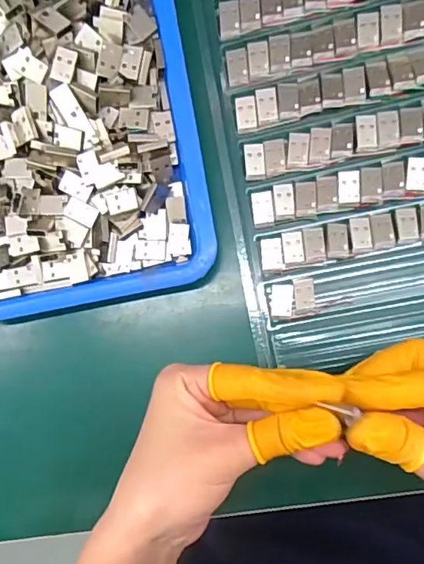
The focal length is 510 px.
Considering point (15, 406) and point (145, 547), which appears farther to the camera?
point (15, 406)

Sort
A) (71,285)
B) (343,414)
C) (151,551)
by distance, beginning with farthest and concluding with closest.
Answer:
(71,285), (151,551), (343,414)

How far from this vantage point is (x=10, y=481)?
318mm

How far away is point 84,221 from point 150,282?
0.057 metres

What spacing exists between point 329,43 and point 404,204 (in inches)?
3.97

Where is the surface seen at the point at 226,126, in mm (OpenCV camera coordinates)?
(8, -91, 321)

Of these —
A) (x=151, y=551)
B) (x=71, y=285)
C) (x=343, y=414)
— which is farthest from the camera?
(x=71, y=285)

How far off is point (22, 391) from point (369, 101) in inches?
10.89

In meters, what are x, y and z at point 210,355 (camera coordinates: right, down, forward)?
(-0.001, 0.047, 0.317)

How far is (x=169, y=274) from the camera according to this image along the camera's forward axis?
29.4 centimetres

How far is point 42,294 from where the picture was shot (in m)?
0.306

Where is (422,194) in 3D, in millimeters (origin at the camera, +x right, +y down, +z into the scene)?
(118, -48, 302)

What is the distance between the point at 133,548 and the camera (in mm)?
223

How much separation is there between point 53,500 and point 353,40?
1.092 feet

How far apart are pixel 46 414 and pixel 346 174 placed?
0.239 metres

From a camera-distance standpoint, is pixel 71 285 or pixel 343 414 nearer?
pixel 343 414

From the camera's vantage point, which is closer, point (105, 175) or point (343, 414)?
point (343, 414)

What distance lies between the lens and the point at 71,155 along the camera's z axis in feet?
1.013

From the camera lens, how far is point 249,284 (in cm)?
31.3

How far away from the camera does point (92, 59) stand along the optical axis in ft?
1.000

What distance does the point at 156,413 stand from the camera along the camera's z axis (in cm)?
24.4

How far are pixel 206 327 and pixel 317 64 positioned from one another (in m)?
0.164

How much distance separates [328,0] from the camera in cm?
31.6
